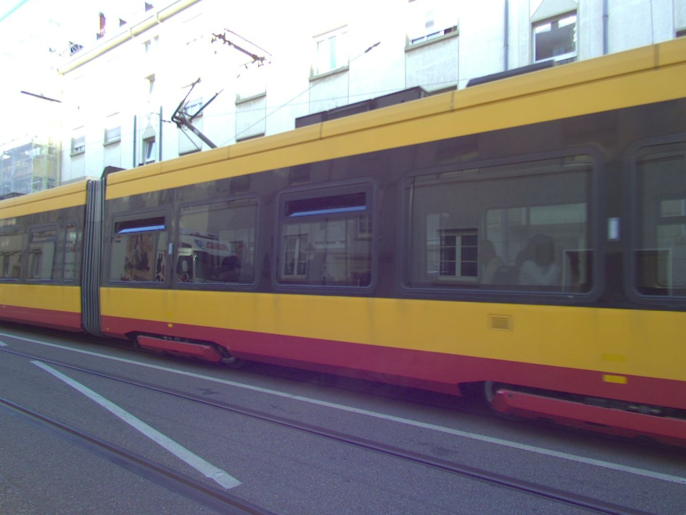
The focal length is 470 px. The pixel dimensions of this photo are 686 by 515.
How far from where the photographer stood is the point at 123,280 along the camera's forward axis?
8047 millimetres

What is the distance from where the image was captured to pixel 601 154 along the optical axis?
13.4 feet

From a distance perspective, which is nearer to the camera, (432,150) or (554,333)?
(554,333)

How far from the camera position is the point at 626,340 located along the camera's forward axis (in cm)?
388

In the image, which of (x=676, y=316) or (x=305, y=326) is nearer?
(x=676, y=316)

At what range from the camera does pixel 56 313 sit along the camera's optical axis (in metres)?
9.42

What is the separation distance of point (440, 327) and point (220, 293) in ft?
10.8

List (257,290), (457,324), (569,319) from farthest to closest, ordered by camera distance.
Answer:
(257,290) > (457,324) > (569,319)

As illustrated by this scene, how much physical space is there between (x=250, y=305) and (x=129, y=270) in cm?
310

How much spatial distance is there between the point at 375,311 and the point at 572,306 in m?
1.90

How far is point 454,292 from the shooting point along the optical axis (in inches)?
185

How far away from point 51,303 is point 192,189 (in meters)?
4.98

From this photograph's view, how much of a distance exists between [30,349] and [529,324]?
8.94 meters

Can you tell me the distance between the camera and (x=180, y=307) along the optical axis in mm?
7080

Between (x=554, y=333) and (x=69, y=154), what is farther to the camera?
(x=69, y=154)

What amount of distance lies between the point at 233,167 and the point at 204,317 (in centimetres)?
215

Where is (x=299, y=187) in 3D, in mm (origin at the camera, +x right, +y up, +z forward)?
(-561, 858, 6012)

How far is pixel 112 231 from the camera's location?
27.8 ft

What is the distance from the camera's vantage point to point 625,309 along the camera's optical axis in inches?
153

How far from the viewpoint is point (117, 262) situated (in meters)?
8.25

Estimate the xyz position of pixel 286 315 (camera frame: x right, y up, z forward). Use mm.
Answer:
(-720, -710, 5909)

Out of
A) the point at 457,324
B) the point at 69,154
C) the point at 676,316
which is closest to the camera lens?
the point at 676,316

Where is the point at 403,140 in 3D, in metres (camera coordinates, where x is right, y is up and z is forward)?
(0.64, 1.22, 5.14)
